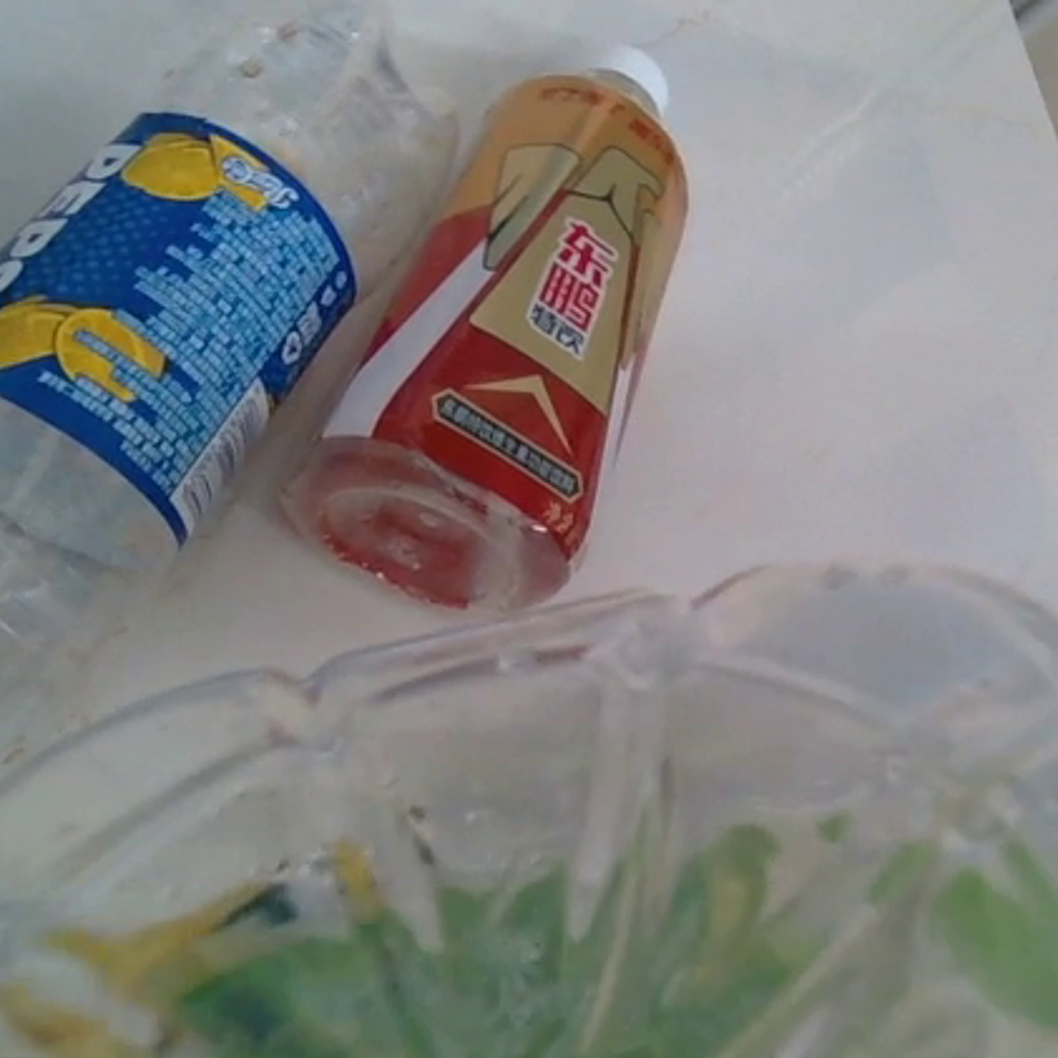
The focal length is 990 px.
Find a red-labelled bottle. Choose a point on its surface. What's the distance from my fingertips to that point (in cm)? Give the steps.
Where the fingertips would meet: pixel (689, 969), depth ≈ 9.4 cm
Red-labelled bottle: pixel (456, 471), depth ≈ 20.4 cm
Ahead = object depth − fingertip depth = 20.4 − 9.4 = 11.0 cm
Right of the fingertips ≈ -4.6 cm
Down from the fingertips ≈ -6.2 cm
Distance = √(ahead² + right² + down²) = √(11.0² + (-4.6)² + (-6.2)²) = 13.4 cm
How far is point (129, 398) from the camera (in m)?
0.175
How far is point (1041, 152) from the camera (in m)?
0.564
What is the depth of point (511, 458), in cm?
21.3
